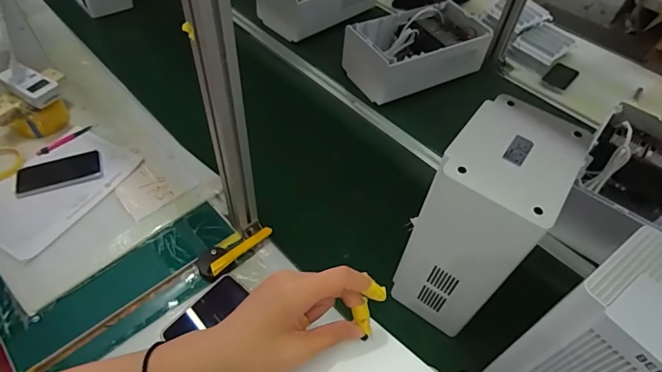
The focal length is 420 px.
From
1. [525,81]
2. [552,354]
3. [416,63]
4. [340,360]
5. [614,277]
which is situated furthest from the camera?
[525,81]

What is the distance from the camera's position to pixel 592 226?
0.750 metres

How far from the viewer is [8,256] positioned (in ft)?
2.481

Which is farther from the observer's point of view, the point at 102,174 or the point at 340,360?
the point at 102,174

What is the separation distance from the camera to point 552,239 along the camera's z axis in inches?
31.16

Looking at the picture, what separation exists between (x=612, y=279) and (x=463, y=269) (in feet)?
0.651

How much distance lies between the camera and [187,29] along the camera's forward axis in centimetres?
48.8

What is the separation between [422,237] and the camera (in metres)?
0.683

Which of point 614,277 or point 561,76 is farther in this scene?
point 561,76

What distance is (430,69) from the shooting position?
1091 mm

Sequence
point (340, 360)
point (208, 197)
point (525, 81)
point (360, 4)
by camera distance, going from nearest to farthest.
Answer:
point (340, 360) < point (208, 197) < point (525, 81) < point (360, 4)

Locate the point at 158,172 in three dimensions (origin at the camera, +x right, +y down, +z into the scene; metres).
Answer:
(-0.370, -0.028, 0.893)

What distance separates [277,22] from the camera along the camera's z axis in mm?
1241

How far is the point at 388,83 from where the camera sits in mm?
1059

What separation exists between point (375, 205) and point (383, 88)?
1.056 ft

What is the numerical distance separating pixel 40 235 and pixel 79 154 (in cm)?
20.2

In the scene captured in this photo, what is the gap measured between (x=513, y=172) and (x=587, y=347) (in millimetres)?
201

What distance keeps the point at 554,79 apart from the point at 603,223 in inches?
24.36

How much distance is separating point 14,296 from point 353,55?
91.6cm

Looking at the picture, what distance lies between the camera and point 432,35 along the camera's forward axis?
112.1 centimetres

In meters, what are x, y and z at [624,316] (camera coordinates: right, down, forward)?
(0.276, 0.123, 0.392)

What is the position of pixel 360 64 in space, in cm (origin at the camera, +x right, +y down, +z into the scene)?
(8.1, -33.6, 114.8)

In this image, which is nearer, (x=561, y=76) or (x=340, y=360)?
(x=340, y=360)
